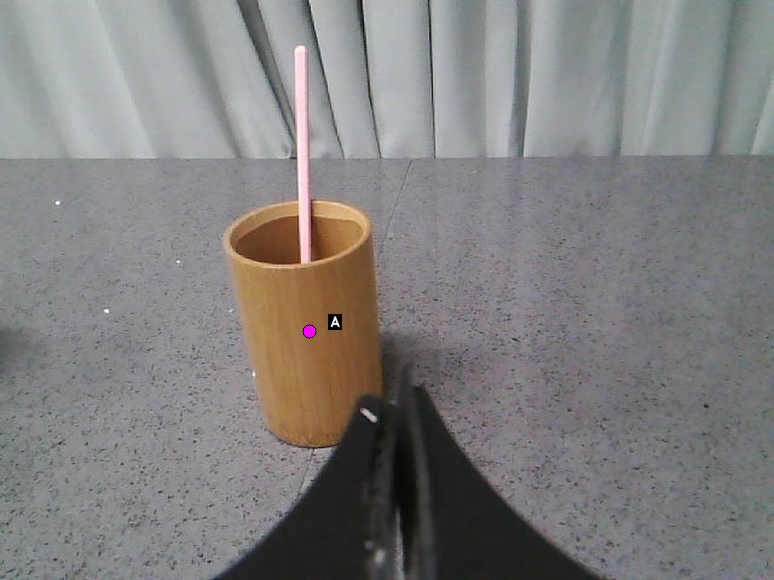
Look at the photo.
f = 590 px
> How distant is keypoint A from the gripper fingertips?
around 0.202 metres
